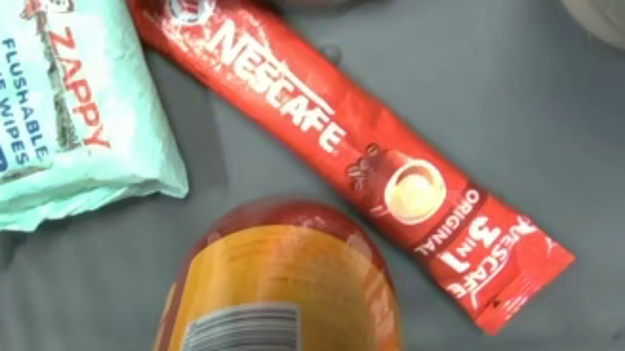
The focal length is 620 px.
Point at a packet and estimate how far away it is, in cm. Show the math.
Pixel: (477, 243)
Opposite edges: (317, 170), (376, 100)
Apparent size = sqrt((376 - 317)^2 + (170 - 100)^2) = 92 px
Physical size ≈ 2.5 cm
Distance = focal length * physical size / apparent size = 620 * 2.5 / 92 = 16.8 cm
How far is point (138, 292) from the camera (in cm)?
20.5
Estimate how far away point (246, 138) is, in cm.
18.6
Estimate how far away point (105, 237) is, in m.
0.201
